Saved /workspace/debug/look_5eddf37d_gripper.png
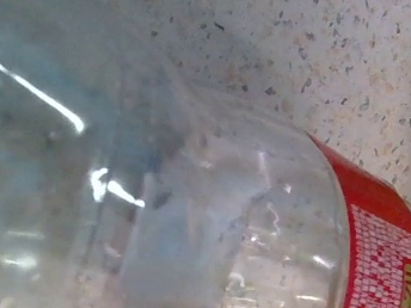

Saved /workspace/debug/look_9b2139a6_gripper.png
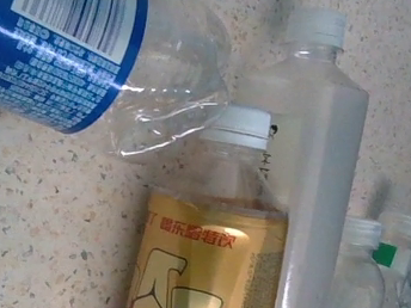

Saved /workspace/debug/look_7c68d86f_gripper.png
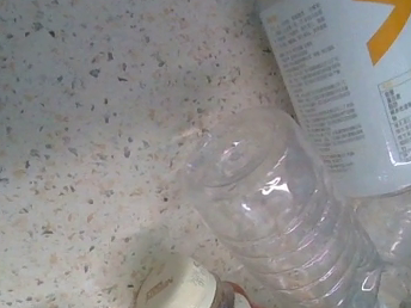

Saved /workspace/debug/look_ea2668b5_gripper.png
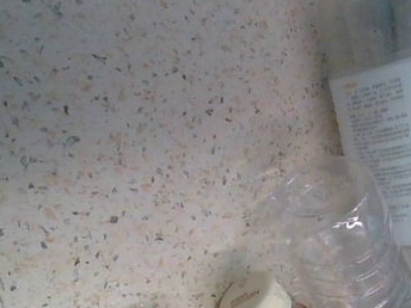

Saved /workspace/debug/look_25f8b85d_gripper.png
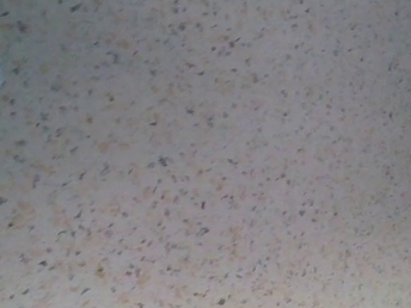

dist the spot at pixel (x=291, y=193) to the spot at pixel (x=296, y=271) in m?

0.044

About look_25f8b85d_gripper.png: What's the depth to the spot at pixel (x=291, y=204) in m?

0.248

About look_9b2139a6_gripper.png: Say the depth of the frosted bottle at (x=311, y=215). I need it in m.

0.234

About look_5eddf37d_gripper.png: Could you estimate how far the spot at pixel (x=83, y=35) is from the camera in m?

0.105

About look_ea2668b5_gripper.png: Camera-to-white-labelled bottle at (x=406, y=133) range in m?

0.239

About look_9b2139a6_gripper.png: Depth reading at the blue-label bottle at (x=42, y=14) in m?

0.118

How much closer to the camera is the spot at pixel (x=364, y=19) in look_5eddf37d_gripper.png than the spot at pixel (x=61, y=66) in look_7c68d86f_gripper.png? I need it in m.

0.030

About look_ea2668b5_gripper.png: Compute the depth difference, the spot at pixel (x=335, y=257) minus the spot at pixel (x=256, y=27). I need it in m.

-0.042

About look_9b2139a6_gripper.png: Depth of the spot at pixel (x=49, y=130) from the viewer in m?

0.183

